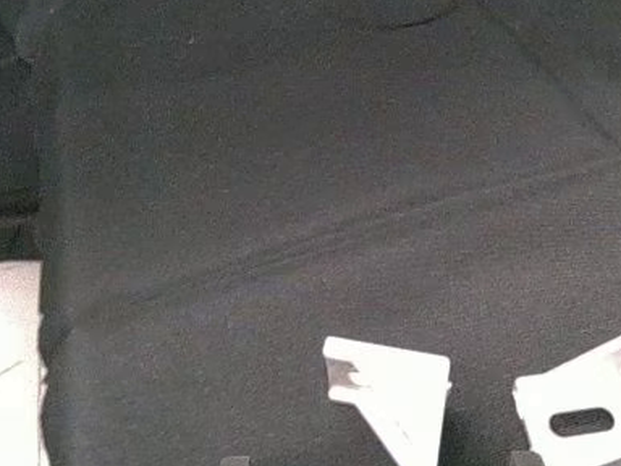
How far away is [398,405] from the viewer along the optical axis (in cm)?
18.6

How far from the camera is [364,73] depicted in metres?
0.33

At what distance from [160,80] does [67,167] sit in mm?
70

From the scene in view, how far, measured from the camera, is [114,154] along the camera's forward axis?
31.3 centimetres

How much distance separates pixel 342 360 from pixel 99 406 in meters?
0.10

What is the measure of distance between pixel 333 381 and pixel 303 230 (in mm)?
80

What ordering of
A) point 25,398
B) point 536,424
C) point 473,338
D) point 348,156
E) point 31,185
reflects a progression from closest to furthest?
point 536,424
point 473,338
point 348,156
point 25,398
point 31,185

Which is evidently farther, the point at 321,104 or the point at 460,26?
the point at 460,26

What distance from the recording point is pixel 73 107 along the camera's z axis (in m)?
0.34

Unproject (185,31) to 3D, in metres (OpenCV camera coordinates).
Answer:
(-0.071, -0.114, 0.366)

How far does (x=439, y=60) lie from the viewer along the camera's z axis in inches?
13.16

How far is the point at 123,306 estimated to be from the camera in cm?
25.9

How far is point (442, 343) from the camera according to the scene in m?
0.24

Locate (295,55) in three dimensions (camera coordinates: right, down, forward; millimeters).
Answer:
(-8, -95, 345)

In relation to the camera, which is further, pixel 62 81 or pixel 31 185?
pixel 31 185

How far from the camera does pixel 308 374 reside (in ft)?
0.77

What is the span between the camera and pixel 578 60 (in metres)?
0.33

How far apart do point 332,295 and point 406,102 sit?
0.12 m

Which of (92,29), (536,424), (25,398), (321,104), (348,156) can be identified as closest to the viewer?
(536,424)

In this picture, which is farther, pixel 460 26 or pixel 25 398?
pixel 25 398

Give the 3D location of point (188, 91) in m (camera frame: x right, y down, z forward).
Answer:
(-0.063, -0.073, 0.335)

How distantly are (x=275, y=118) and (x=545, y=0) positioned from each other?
17.3 cm

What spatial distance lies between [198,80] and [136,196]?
0.265 feet
